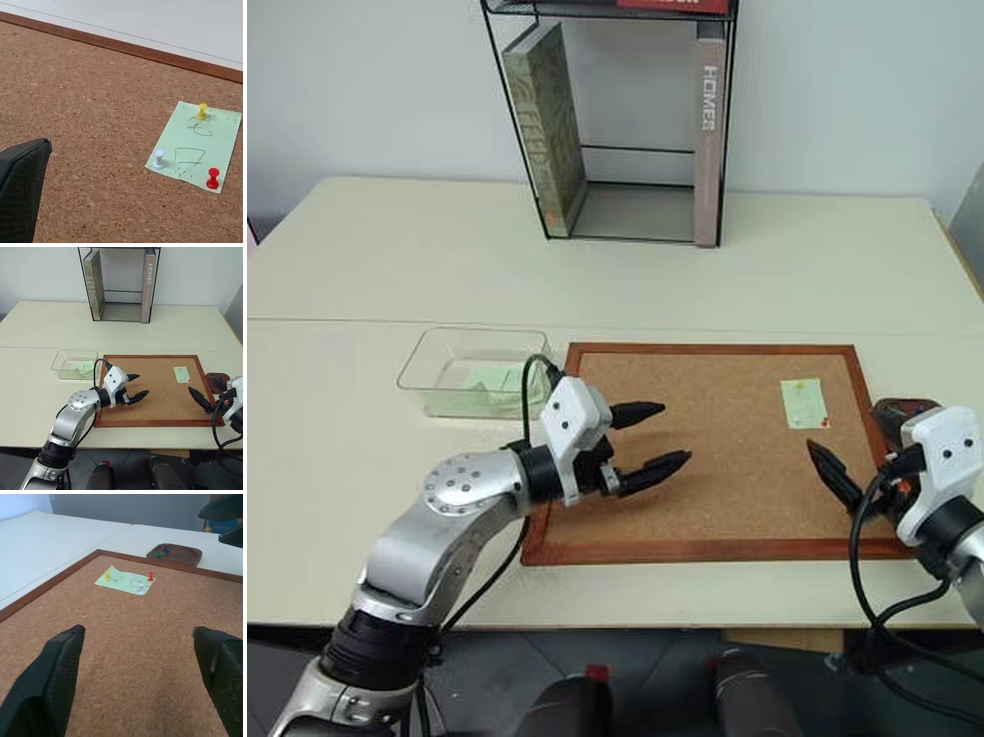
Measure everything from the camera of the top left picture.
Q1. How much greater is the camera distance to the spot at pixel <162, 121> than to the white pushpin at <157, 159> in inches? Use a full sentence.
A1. Behind the white pushpin at <157, 159>, at a greater camera distance, sits the spot at pixel <162, 121>, by 1.5 inches.

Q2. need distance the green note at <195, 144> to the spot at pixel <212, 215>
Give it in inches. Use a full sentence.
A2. The real-world distance between the green note at <195, 144> and the spot at pixel <212, 215> is approximately 2.2 inches.

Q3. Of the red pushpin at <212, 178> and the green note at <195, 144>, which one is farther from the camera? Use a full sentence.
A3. Of the green note at <195, 144> and the red pushpin at <212, 178>, the one with the larger depth is the green note.

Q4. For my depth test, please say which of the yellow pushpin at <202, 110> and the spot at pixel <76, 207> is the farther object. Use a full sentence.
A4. Of the yellow pushpin at <202, 110> and the spot at pixel <76, 207>, the camera is farther from the yellow pushpin at <202, 110>.

